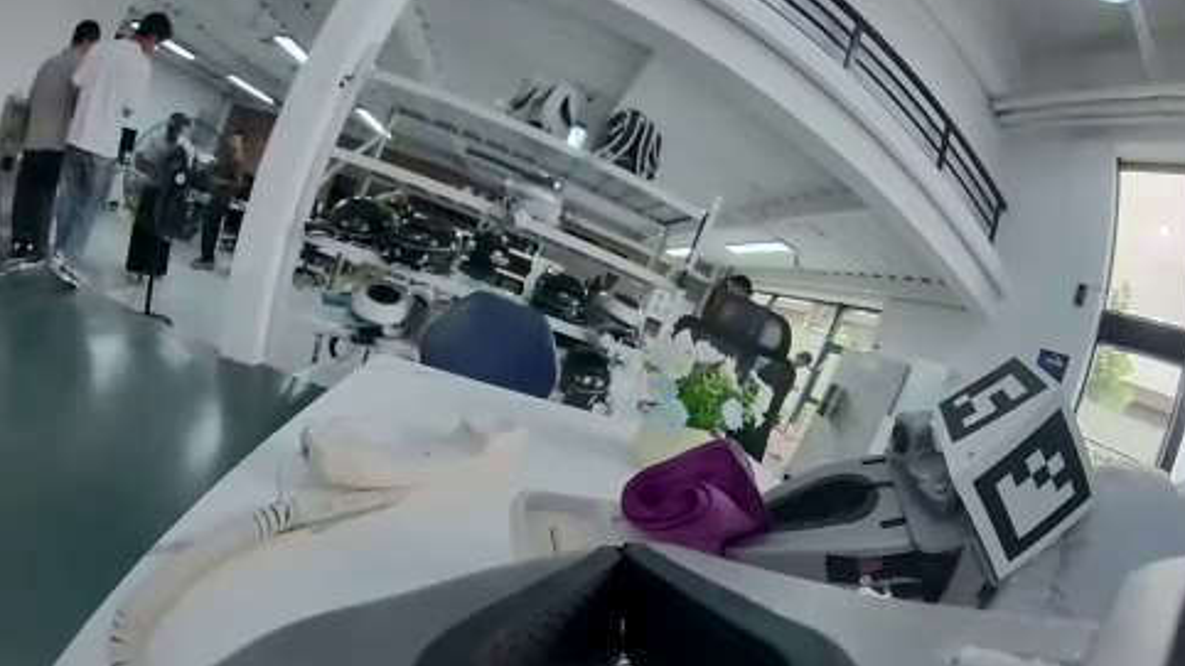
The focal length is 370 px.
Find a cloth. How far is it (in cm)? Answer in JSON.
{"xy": [696, 492], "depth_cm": 19.5}
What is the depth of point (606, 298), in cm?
205.0
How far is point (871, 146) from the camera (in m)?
1.916
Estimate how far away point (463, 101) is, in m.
1.462
